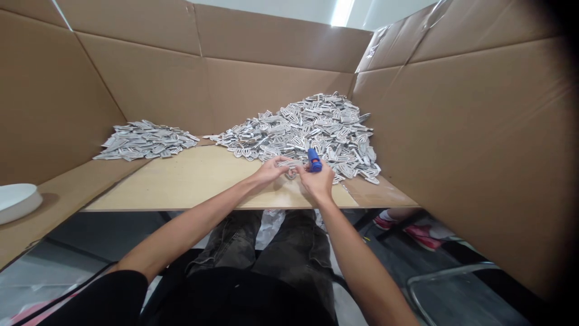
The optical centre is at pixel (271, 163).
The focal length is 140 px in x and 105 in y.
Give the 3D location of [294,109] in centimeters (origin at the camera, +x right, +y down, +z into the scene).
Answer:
(11.0, -34.3, 68.9)

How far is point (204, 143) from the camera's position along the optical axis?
27.53 inches

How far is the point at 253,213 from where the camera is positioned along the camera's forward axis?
0.495m

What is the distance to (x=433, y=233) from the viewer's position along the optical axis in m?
1.027

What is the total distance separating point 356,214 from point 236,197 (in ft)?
4.327

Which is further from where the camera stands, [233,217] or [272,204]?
[233,217]

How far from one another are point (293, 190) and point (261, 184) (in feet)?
0.383

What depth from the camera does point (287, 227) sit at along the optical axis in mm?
555

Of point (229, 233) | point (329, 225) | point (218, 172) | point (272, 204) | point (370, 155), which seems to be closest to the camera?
point (329, 225)

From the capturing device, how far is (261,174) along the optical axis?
35.9 centimetres

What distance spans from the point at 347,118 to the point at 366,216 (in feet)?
2.232

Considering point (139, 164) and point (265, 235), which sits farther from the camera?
point (265, 235)

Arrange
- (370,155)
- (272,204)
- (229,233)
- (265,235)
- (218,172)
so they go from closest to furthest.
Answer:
(272,204), (229,233), (218,172), (370,155), (265,235)

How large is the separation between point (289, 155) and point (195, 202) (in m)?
0.391

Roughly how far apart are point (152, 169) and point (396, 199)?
76.2 centimetres

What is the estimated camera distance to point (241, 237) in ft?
1.350

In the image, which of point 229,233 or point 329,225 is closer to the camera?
point 329,225

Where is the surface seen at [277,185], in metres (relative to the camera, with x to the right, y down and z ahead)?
(0.019, 0.091, 0.444)

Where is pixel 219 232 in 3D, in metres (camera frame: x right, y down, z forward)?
(-0.156, 0.274, 0.426)

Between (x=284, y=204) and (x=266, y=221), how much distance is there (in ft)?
2.417

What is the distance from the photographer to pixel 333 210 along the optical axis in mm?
308

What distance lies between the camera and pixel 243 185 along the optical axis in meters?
0.338

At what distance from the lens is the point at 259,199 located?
1.248 feet
